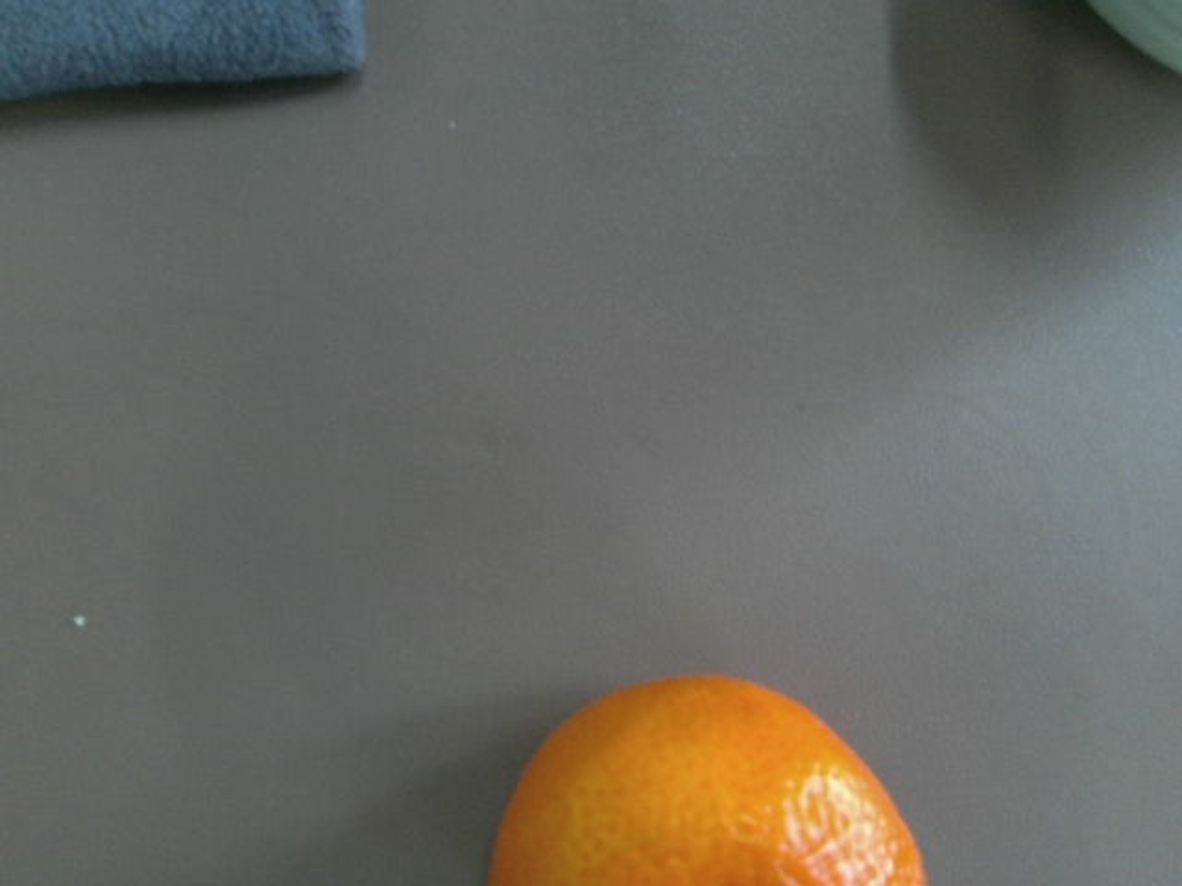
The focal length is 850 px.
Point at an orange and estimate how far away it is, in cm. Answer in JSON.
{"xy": [702, 792], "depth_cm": 12.5}
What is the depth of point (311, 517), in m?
0.181
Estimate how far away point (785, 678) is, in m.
0.178
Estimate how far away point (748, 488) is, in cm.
18.2
